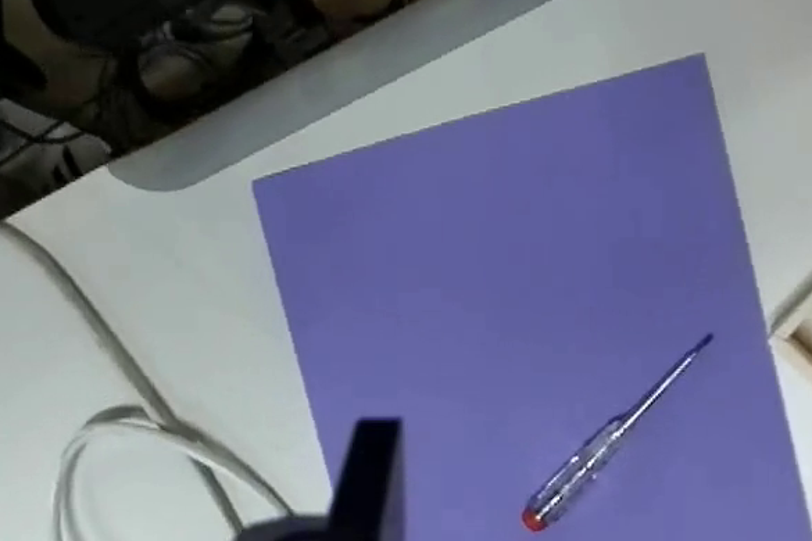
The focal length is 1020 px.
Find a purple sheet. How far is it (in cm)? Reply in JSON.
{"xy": [487, 330], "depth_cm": 55.4}
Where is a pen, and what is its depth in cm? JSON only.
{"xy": [594, 451], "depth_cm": 54.7}
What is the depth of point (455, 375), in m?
0.563
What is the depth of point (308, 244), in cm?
57.4
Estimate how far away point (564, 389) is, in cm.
54.8
